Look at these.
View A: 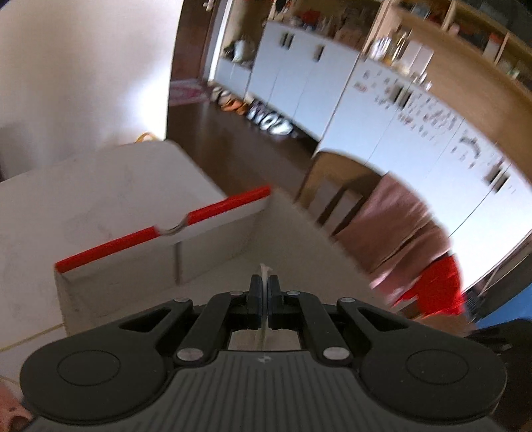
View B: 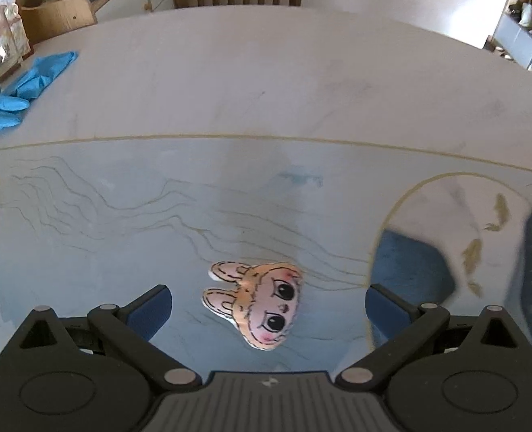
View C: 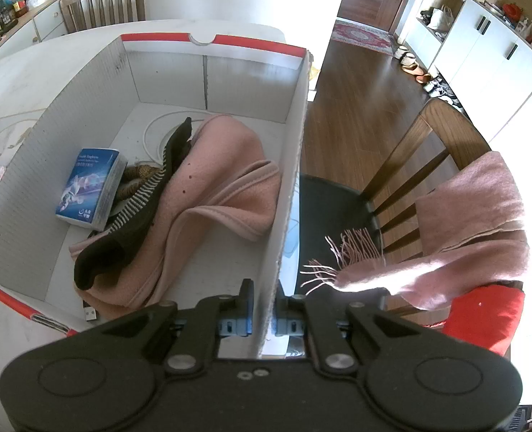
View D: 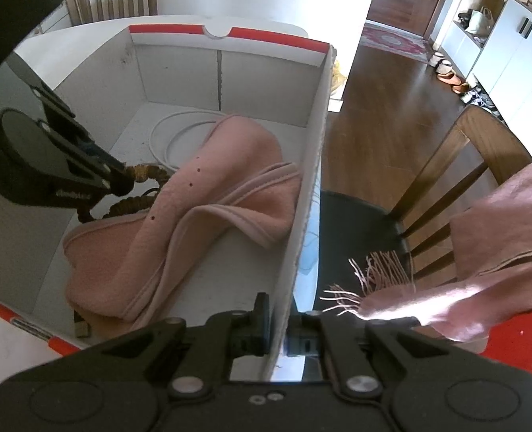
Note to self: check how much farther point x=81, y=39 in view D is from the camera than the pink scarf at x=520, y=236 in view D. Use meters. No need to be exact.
Roughly 0.14 meters
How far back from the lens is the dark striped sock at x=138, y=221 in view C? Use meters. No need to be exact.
Roughly 0.16 meters
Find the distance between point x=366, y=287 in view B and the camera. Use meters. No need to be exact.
Roughly 0.19 meters
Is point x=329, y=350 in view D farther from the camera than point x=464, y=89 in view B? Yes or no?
No
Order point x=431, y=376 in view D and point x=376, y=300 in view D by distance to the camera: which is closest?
Point x=431, y=376 in view D
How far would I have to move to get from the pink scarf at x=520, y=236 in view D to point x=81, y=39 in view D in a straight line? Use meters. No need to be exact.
Roughly 0.83 meters
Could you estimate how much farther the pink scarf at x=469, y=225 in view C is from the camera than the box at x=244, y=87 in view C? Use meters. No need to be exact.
Roughly 0.06 meters
